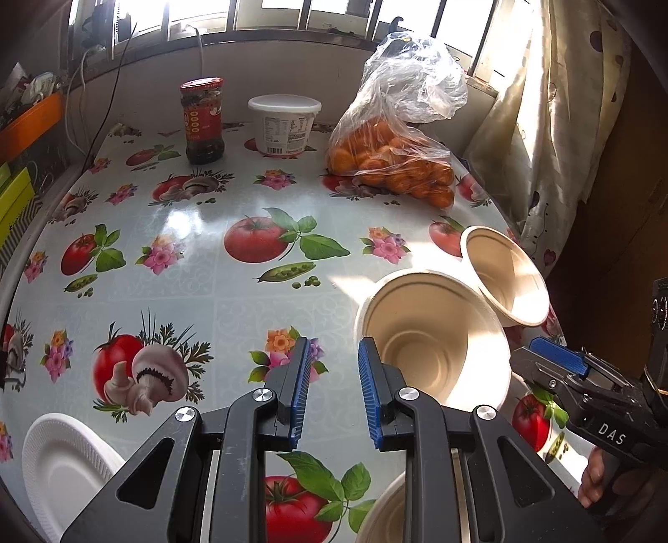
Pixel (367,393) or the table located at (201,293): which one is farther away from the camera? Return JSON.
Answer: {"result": "table located at (201,293)"}
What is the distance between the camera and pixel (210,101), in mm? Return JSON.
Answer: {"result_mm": 270}
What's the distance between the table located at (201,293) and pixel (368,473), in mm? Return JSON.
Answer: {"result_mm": 204}
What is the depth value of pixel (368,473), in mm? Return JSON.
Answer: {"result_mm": 145}
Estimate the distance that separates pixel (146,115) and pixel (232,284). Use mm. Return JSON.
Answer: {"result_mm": 501}
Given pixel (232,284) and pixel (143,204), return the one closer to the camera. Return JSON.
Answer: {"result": "pixel (232,284)"}
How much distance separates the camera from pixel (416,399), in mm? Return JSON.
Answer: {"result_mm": 76}
